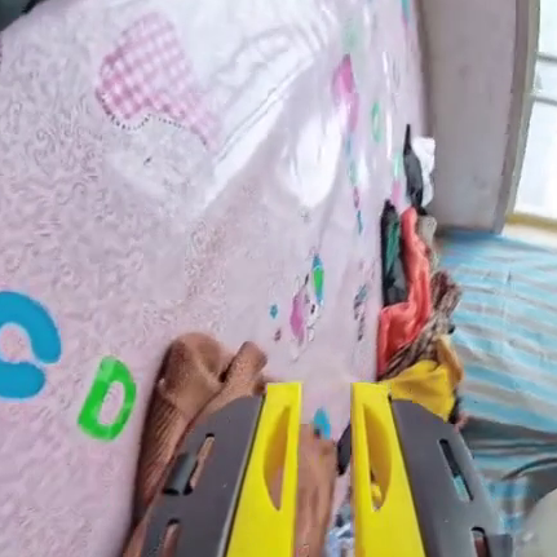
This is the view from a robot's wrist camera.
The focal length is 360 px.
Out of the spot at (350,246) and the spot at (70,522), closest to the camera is the spot at (70,522).
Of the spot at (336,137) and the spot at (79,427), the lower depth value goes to the spot at (79,427).
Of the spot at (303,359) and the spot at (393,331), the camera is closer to the spot at (303,359).
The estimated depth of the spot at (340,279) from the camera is 23 inches.
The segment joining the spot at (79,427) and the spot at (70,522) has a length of 2 inches.
